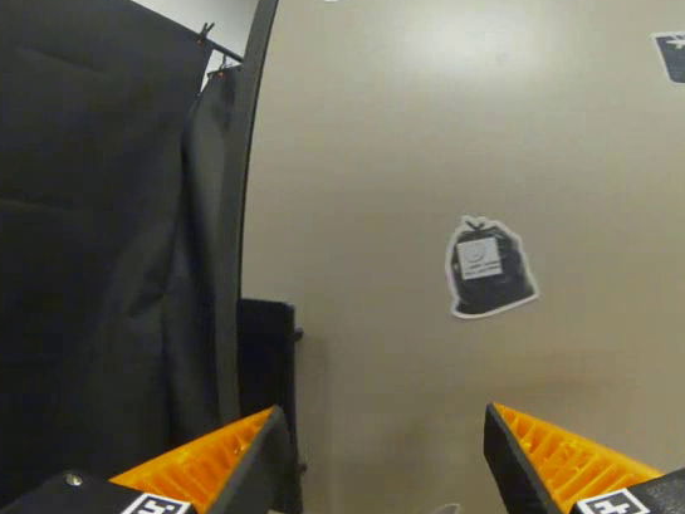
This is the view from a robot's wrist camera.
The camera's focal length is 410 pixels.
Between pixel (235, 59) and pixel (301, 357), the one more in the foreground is pixel (301, 357).
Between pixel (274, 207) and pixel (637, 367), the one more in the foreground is pixel (637, 367).
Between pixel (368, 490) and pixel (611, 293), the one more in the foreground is pixel (611, 293).
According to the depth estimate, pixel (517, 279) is 0.187 m from the camera.
